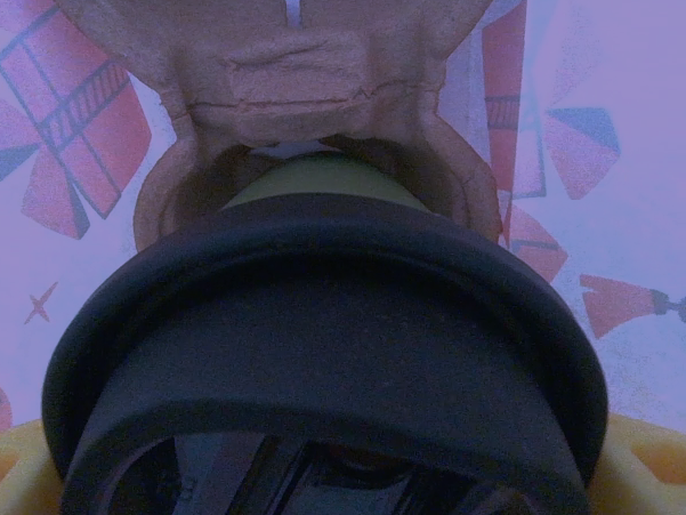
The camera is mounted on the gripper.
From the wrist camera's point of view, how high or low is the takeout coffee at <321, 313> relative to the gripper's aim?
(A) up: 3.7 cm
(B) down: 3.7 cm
(A) up: 3.7 cm
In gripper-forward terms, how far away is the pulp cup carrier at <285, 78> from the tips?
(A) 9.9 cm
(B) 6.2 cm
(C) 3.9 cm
(B) 6.2 cm
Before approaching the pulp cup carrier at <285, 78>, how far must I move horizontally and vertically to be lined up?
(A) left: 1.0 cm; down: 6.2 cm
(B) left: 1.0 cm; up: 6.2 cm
(B) left: 1.0 cm; up: 6.2 cm
